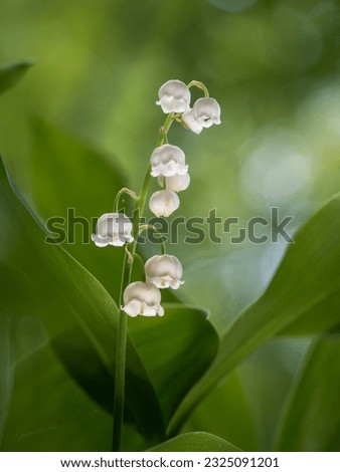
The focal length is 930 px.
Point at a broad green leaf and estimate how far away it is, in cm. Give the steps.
Location: (175, 351)
Edge pixels: (166, 423), (181, 305)
Size in pixels = sqrt((181 - 166)**2 + (423 - 305)**2) = 119 px
Actual size ~ 2.5 cm
Depth = focal length * actual size / size in pixels = 930 * 2.5 / 119 = 19.5 cm
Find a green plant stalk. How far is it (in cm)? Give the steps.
Location: (125, 282)
Edge pixels: (113, 448), (170, 113)
Size in pixels = sqrt((170 - 113)**2 + (448 - 113)**2) = 340 px
Actual size ~ 6.6 cm
Depth = focal length * actual size / size in pixels = 930 * 6.6 / 340 = 18.1 cm
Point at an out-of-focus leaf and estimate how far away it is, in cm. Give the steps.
Location: (75, 196)
Edge pixels: (39, 118), (116, 298)
Size in pixels = sqrt((116 - 39)**2 + (298 - 118)**2) = 196 px
Actual size ~ 4.6 cm
Depth = focal length * actual size / size in pixels = 930 * 4.6 / 196 = 21.8 cm
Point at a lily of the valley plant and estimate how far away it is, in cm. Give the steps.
Location: (158, 204)
Edge pixels: (113, 448), (182, 83)
Size in pixels = sqrt((182 - 113)**2 + (448 - 83)**2) = 371 px
Actual size ~ 7.2 cm
Depth = focal length * actual size / size in pixels = 930 * 7.2 / 371 = 18.0 cm
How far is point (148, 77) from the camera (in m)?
0.27
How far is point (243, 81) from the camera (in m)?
0.28
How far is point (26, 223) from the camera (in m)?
0.18
